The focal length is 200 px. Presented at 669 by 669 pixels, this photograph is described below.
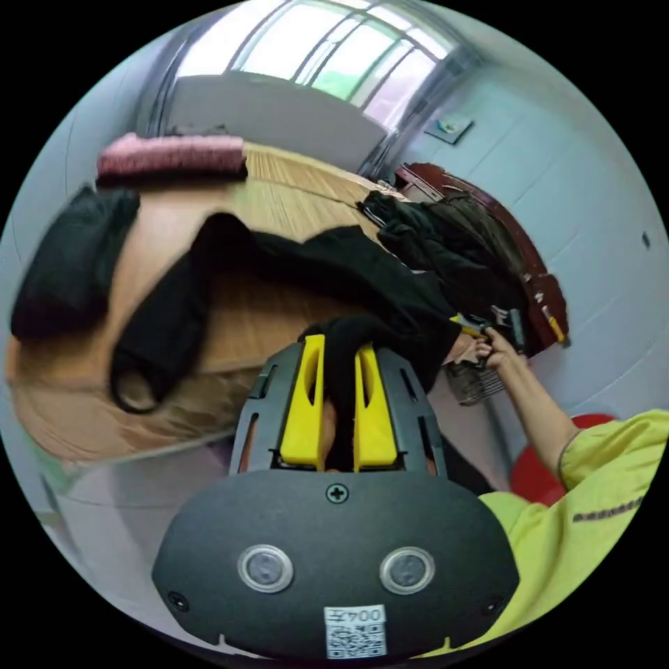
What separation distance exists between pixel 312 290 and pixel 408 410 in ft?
1.155

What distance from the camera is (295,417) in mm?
73

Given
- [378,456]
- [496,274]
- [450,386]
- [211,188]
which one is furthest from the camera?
[450,386]

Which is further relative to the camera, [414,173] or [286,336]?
[414,173]

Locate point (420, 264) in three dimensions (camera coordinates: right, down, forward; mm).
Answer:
(337, -307, 709)

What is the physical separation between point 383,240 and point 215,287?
2.280 feet

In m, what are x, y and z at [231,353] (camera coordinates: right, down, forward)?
(-0.150, 0.017, 0.260)

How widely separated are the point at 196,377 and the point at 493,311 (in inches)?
39.68

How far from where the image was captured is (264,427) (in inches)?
2.70

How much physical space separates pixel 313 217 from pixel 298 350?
2.118 feet

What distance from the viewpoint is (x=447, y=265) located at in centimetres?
67.2

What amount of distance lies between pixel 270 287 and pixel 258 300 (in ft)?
0.129

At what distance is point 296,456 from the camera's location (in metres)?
0.061

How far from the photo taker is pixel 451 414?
1354 mm

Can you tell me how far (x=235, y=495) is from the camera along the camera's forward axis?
43mm

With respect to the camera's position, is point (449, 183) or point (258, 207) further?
point (449, 183)

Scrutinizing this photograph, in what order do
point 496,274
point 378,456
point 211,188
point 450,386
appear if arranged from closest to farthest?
point 378,456, point 211,188, point 496,274, point 450,386

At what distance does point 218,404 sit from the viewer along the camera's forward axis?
0.249m

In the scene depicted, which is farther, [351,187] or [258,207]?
[351,187]

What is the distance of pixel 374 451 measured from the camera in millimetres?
63

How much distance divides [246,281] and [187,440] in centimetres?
30.3

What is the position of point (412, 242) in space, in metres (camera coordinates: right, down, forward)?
(0.320, -0.414, 0.724)

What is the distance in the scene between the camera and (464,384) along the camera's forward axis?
141.2cm
